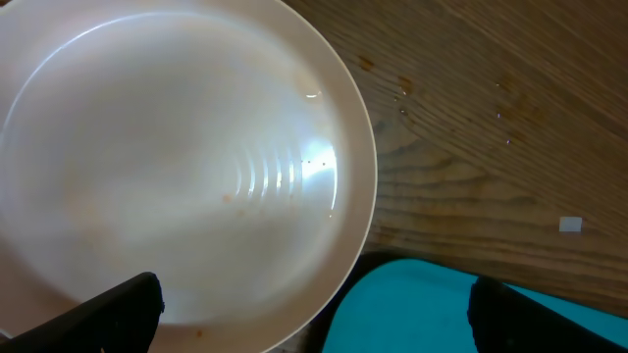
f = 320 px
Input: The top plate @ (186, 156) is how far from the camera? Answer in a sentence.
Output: It's about 0.169 m away.
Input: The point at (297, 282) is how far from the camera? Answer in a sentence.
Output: It's about 0.180 m away.
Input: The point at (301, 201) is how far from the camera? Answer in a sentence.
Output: It's about 0.185 m away.
